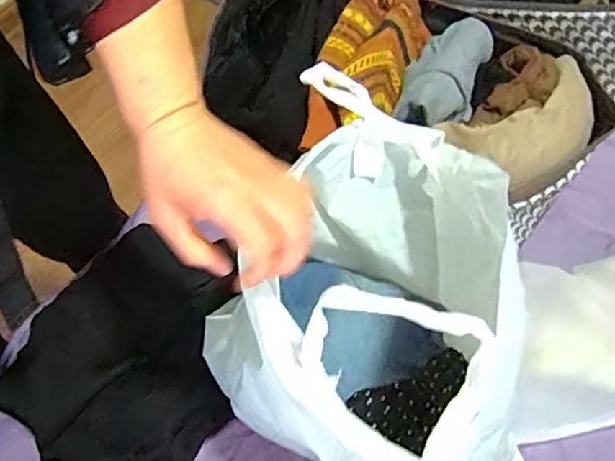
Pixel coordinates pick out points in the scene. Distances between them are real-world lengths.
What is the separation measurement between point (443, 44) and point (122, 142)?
16.66 inches

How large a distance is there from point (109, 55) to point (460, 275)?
0.43 m

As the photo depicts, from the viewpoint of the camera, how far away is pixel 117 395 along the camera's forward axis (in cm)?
60.3

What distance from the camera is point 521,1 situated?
0.79 metres

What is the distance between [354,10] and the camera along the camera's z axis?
71.4cm

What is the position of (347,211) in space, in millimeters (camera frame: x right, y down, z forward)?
(38, -19, 592)

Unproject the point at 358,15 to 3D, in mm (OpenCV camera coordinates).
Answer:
(58, -257, 712)

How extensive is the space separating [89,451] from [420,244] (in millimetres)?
423

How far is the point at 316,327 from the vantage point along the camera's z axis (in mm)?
365

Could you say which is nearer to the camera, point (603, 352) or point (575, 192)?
point (603, 352)

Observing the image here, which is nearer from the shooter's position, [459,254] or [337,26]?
[459,254]

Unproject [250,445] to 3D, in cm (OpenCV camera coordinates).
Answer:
(-6.4, 23.9, 62.1)

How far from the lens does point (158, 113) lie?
0.36 meters

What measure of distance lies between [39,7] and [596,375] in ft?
2.28

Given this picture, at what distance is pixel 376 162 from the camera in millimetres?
584

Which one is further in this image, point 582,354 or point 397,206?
point 582,354

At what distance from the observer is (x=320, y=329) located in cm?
36.5

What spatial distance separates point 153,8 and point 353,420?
288 mm

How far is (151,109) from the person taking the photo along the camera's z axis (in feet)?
1.16

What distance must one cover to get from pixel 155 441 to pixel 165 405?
0.128ft

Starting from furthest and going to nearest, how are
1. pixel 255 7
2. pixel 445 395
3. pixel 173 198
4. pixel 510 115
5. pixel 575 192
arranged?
pixel 575 192, pixel 255 7, pixel 510 115, pixel 445 395, pixel 173 198

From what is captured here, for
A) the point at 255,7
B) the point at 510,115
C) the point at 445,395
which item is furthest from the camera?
the point at 255,7

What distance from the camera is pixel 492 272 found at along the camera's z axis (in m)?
0.58
